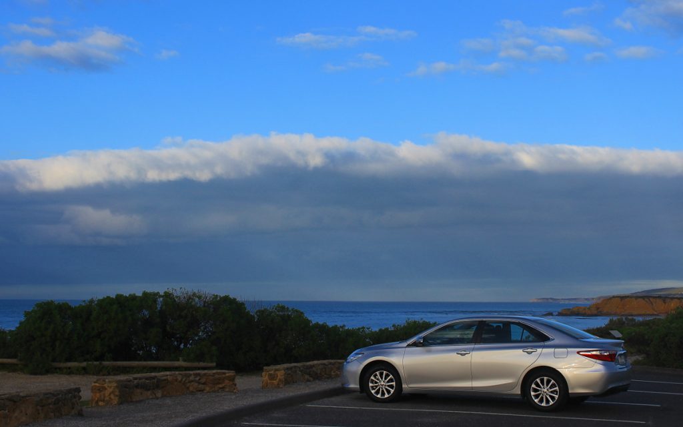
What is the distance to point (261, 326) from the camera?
2439 cm

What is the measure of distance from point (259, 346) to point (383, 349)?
444 inches

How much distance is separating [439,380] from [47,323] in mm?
14557

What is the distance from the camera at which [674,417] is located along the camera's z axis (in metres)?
11.7

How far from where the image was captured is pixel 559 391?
11875mm

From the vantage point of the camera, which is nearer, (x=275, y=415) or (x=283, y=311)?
(x=275, y=415)

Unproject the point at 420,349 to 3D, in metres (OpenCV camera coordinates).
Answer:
(1.36, 2.35, 12.95)

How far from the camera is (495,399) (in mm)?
13781

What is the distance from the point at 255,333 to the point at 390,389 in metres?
11.7

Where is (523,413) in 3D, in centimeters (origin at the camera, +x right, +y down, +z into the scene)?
(291, 320, 1205)

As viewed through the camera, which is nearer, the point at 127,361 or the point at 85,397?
the point at 85,397

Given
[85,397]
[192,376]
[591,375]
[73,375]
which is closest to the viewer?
[591,375]

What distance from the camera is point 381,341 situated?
81.6 feet

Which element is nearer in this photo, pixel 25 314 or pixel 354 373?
pixel 354 373

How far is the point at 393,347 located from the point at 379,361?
0.35m

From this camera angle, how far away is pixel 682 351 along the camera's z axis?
20109 mm

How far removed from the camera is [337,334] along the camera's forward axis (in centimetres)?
2436

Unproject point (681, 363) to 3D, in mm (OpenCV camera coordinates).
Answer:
(9020, 3984, 19938)

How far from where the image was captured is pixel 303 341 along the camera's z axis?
24094 mm

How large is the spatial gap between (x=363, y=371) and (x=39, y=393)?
5.37 meters

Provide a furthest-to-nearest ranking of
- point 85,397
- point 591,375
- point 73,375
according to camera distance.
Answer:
point 73,375 > point 85,397 > point 591,375

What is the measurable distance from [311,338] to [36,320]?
27.6 ft

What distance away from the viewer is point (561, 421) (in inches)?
443
